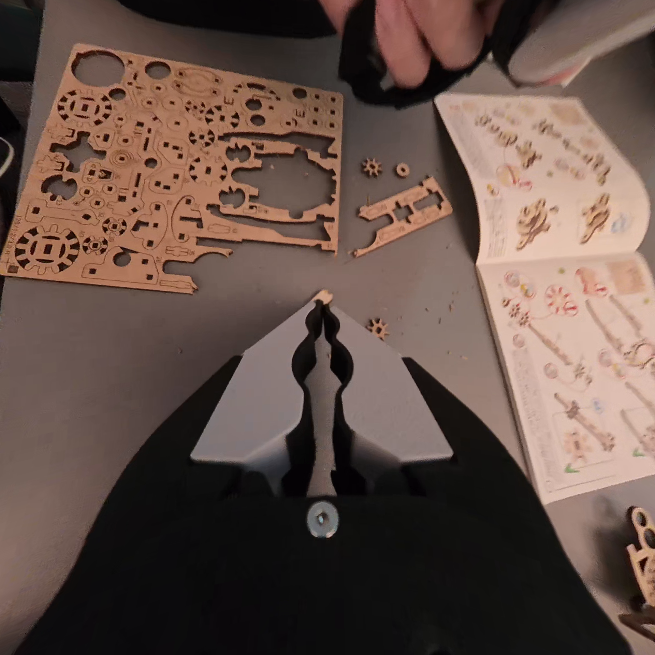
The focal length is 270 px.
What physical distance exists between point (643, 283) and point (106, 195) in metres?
0.378

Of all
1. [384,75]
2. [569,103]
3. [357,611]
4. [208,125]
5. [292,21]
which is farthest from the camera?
[569,103]

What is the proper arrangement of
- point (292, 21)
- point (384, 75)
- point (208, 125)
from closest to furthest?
point (384, 75), point (208, 125), point (292, 21)

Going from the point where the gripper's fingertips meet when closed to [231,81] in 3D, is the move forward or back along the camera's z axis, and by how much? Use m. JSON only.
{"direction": "forward", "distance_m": 0.040}

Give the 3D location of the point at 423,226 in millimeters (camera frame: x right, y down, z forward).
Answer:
(68, -71, 194)

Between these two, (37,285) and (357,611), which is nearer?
(357,611)

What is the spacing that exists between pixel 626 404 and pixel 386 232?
20.2cm

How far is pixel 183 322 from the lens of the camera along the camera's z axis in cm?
15.8

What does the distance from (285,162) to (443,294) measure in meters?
0.141

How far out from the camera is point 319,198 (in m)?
0.187

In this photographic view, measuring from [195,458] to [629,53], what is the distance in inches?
19.18

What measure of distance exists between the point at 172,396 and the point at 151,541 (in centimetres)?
11.5

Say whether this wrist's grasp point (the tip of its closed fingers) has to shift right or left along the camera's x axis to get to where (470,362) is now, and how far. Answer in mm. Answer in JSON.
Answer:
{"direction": "right", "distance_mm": 95}

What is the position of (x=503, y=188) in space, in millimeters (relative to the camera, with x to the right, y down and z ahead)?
(123, -97, 192)

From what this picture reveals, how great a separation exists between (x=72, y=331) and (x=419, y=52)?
0.711 feet

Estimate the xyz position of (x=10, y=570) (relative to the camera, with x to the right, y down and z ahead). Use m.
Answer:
(-0.143, 0.110, 0.124)

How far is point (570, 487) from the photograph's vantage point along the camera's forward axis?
17.0 cm

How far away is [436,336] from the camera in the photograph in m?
0.180

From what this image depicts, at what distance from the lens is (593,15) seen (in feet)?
0.261

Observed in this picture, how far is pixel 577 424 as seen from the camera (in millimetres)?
180

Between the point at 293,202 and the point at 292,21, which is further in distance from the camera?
the point at 292,21

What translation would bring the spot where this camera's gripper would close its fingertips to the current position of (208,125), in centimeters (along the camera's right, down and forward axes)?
(-7.8, -12.2, 3.0)

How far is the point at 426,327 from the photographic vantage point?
18.0 cm

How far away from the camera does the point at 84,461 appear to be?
0.449 ft

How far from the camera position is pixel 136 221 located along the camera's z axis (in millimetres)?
164

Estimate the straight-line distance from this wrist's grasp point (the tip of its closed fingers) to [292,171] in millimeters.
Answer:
103

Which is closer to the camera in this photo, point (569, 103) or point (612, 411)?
point (612, 411)
